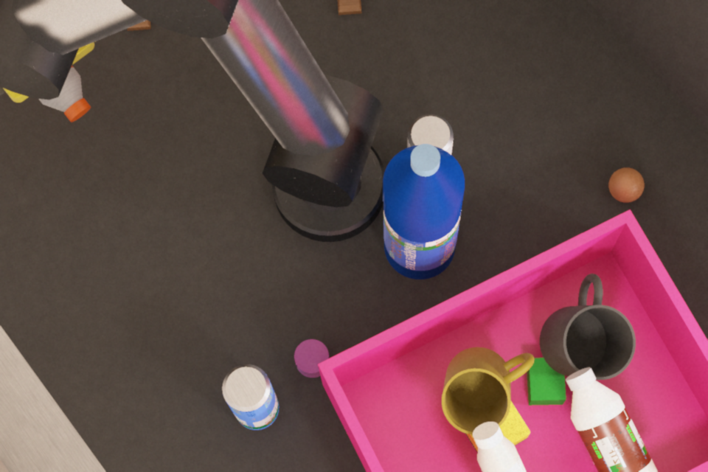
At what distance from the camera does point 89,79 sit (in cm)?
179.7

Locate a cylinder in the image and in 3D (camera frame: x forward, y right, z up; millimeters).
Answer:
(310, 357), at (1653, -51, -144)

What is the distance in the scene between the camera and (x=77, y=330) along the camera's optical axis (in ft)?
5.573

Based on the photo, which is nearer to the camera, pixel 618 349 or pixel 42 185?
pixel 618 349

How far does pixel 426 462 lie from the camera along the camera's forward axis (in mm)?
1638

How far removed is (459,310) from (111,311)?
1.416ft

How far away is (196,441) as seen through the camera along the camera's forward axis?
165.5cm

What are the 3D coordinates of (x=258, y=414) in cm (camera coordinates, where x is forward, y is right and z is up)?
(156.3, -10.7, -20.0)

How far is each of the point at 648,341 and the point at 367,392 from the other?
34.3cm

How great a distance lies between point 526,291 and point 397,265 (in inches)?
6.26

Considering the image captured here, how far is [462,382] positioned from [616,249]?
0.255 metres

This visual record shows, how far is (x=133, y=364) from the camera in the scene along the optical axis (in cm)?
168.4

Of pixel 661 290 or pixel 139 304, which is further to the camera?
pixel 139 304

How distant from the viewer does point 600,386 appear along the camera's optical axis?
151.0cm

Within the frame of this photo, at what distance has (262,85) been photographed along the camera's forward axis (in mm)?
1372

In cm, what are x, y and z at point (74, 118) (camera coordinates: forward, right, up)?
(167.1, -33.5, 14.1)

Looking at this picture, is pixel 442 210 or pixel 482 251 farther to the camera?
pixel 482 251

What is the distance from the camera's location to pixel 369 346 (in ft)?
5.120
